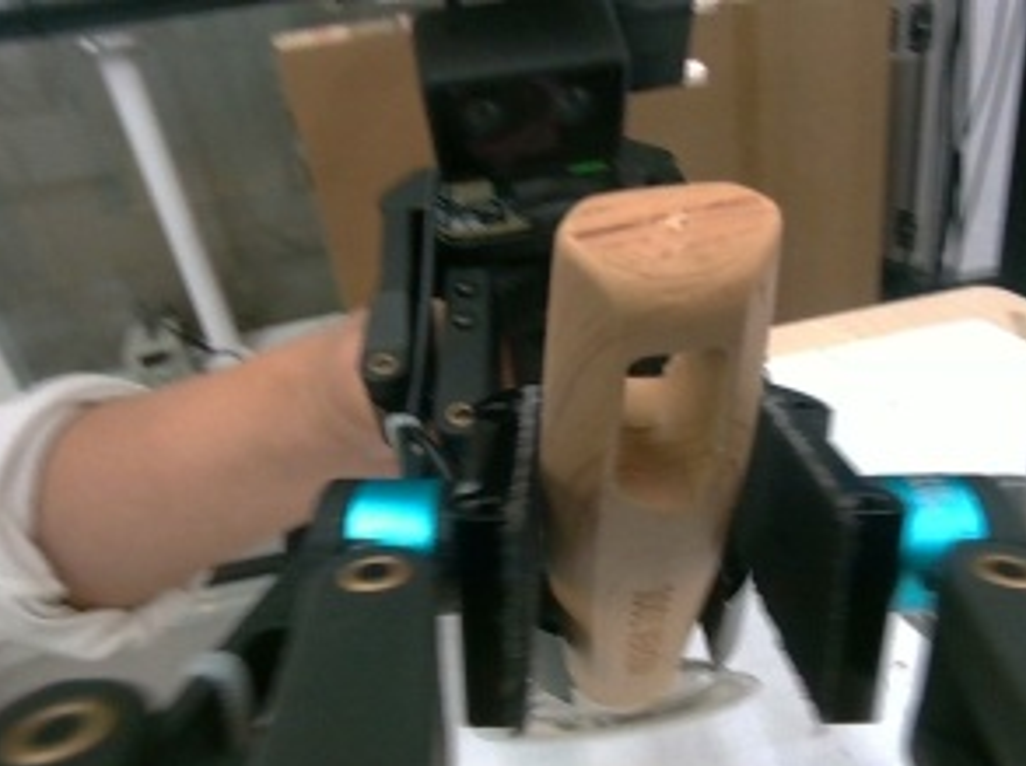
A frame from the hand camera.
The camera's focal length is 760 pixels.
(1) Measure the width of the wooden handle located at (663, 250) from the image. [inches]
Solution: About 0.9in
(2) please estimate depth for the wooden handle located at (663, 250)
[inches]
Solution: About 2.8in
